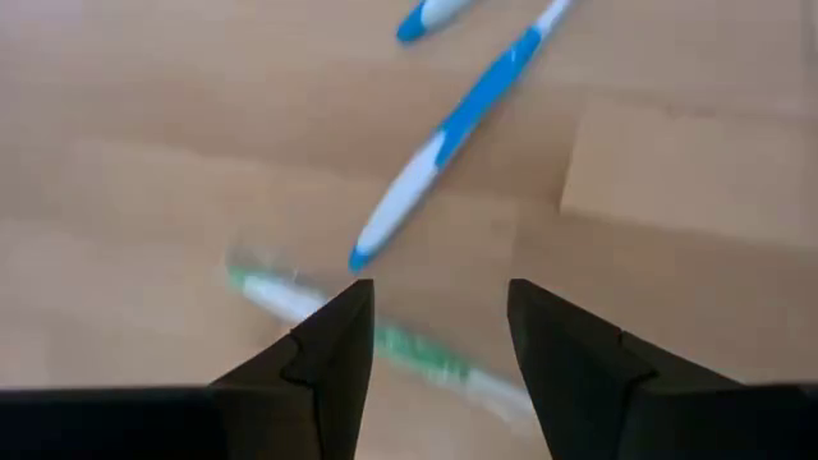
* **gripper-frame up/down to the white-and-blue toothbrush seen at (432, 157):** 0.9 inches up.
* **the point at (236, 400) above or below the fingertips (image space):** Below.
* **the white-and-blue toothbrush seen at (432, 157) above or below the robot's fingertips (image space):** Above.
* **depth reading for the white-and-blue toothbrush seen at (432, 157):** 6.6 inches.
